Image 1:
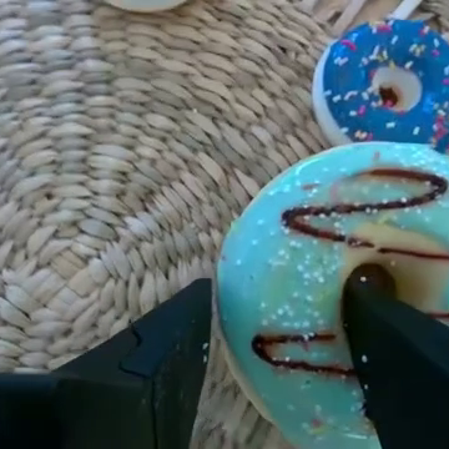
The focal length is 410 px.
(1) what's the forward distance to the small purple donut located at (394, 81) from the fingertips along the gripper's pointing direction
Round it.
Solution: roughly 0.04 meters
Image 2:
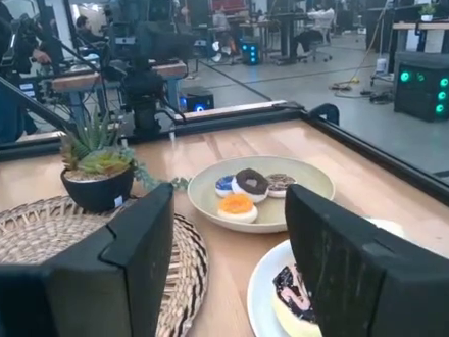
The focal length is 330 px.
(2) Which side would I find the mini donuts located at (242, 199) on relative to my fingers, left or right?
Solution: right
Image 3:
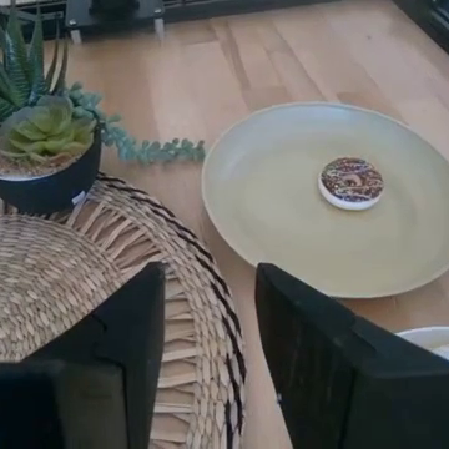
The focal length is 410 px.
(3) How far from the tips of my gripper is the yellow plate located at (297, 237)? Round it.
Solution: roughly 0.21 meters
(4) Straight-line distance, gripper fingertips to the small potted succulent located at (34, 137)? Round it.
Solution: roughly 0.22 meters
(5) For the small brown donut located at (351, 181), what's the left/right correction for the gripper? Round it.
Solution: right by 0.13 meters
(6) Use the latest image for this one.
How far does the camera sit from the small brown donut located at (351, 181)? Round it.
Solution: roughly 0.32 meters
